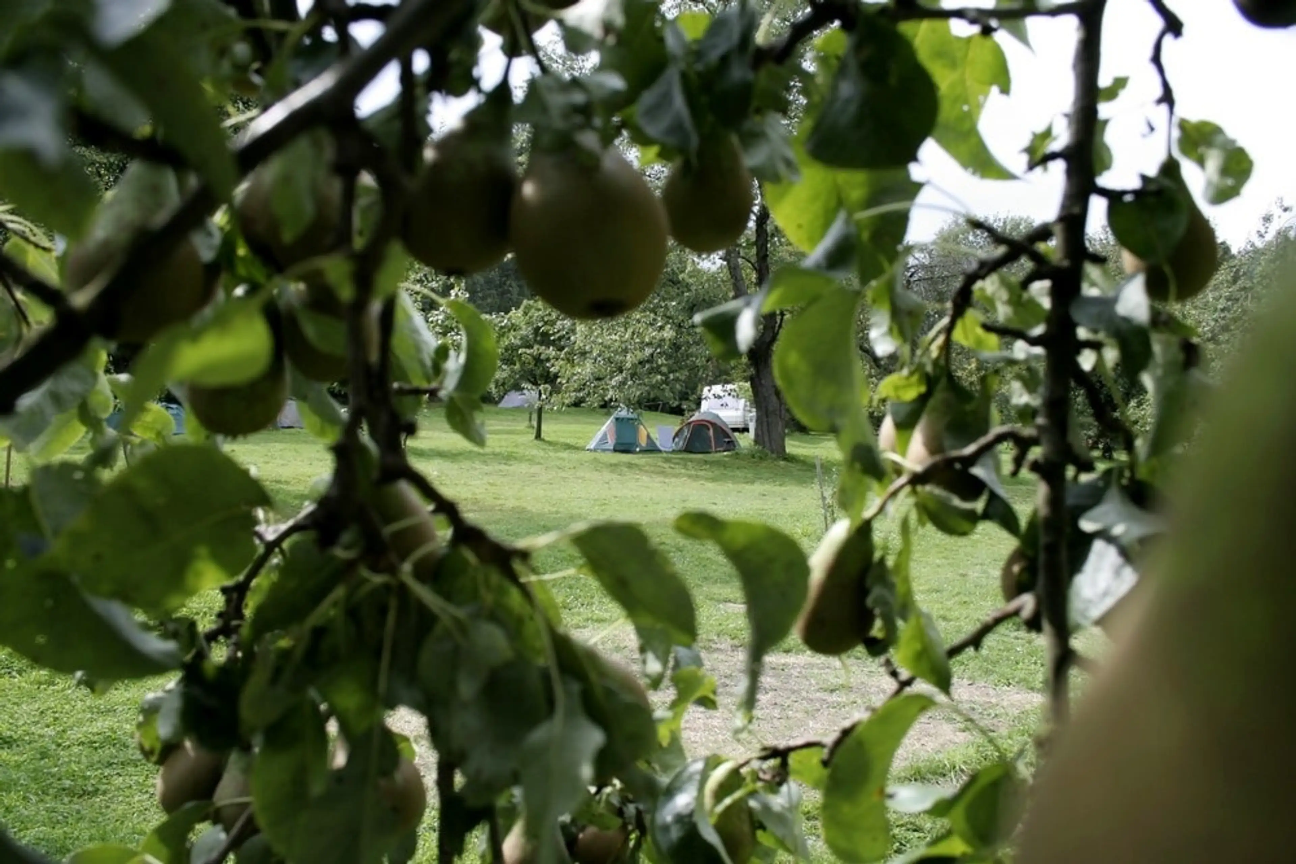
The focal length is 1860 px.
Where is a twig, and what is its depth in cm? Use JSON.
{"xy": [906, 681], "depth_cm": 89.3}
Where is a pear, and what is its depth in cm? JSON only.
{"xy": [587, 232], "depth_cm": 71.9}
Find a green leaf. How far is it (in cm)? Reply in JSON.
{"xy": [166, 527], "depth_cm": 67.1}
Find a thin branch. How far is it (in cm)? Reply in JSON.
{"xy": [954, 461], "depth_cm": 85.7}
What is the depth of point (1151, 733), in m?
0.386
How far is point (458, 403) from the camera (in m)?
0.901
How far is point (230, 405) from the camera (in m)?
0.799
